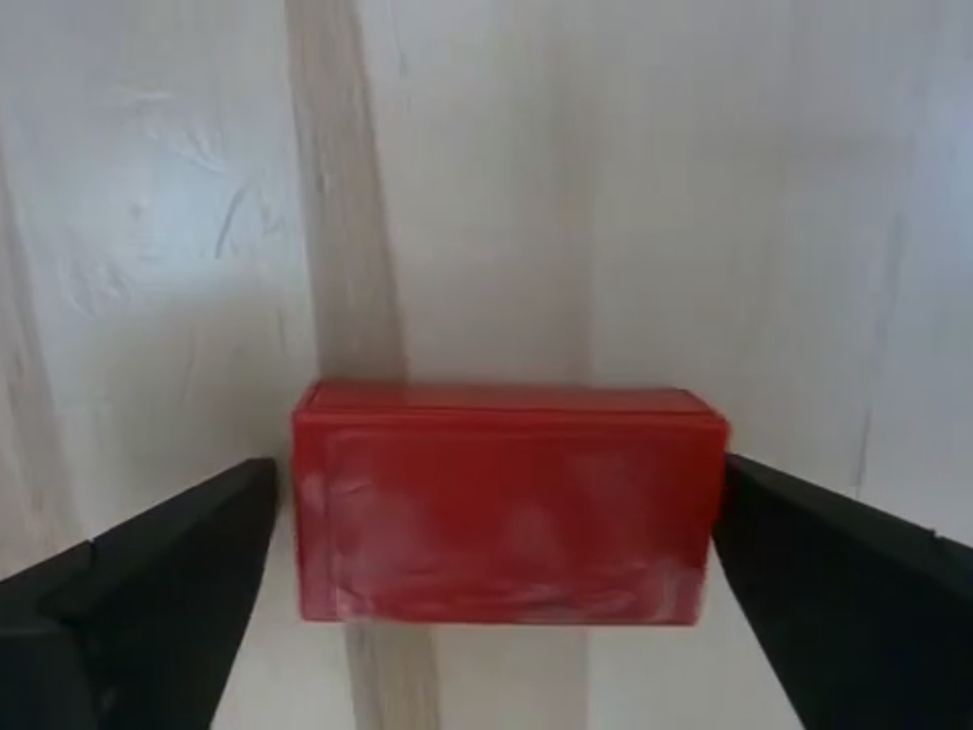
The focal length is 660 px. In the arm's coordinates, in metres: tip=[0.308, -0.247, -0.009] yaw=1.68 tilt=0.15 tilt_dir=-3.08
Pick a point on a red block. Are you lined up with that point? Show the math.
Red block: at (507, 505)
Where the gripper would land: (498, 485)
Error right in the picture ≈ 0.000 m
Error up in the picture ≈ 0.002 m
Picture right, in the arm's axes = (cos(yaw), sin(yaw)) = (cos(1.68), sin(1.68)) = (-0.109, 0.994)
Picture up, in the arm's axes = (-sin(yaw), cos(yaw)) = (-0.994, -0.109)
Move = error right × picture right + error up × picture up = 0.000 × (-0.109, 0.994) + 0.002 × (-0.994, -0.109) = (-0.002, 0.000) m
New position = tip + move = (0.308, -0.247) + (-0.002, 0.000) = (0.306, -0.247) m
Length of the move = √((-0.002)² + 0.000²) = 0.002 m
Lined up (within 0.02 m)? 0.002 < 0.02, so yes
